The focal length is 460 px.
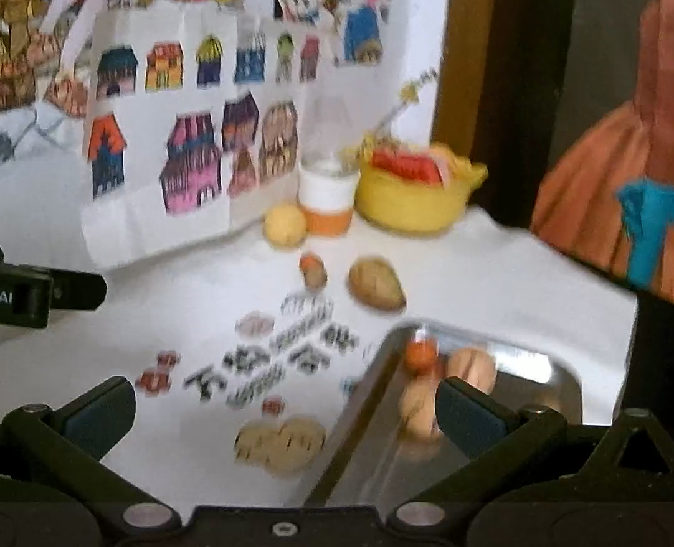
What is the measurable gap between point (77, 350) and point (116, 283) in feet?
0.328

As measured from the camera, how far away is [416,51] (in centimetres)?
74.4

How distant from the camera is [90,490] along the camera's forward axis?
0.057 meters

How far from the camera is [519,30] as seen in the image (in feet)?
2.527

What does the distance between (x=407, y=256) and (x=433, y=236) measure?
90 millimetres

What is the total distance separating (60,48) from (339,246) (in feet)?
1.413

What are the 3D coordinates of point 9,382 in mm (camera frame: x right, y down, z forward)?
(-288, 100, 333)

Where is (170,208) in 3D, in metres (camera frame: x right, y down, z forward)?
(-0.180, -0.072, 0.482)

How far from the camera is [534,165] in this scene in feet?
2.972

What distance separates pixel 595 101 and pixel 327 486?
2.790 feet

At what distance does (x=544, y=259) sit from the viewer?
0.683m

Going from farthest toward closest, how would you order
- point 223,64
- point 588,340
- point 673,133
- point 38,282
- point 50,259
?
point 673,133
point 588,340
point 223,64
point 50,259
point 38,282

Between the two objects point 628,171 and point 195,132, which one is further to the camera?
point 628,171

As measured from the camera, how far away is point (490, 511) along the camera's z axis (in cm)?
5.6

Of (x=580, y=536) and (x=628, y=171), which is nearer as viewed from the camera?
(x=580, y=536)

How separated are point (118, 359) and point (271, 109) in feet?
1.127

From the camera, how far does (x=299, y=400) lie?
15.34 inches

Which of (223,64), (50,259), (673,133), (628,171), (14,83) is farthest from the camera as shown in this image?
(628,171)

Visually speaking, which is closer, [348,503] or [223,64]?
[348,503]

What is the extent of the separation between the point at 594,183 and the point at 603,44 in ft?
0.927

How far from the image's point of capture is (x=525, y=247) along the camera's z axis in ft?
2.335

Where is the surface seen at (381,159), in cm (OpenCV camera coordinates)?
(7.1, -17.6, 70.8)

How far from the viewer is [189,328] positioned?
447 millimetres
